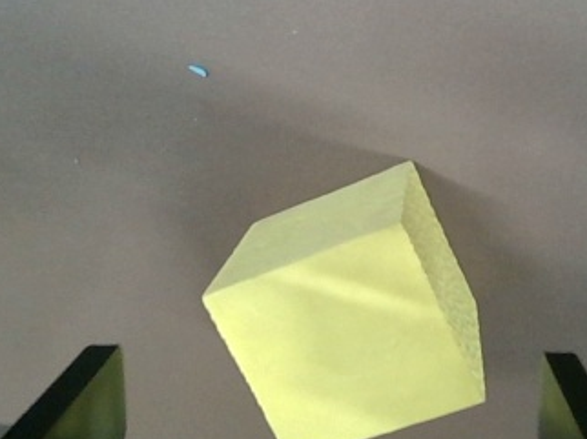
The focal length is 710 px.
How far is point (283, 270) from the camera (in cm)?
20.0
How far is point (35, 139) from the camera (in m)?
0.263
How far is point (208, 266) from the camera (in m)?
0.267
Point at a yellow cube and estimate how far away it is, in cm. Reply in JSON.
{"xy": [345, 332], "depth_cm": 20.2}
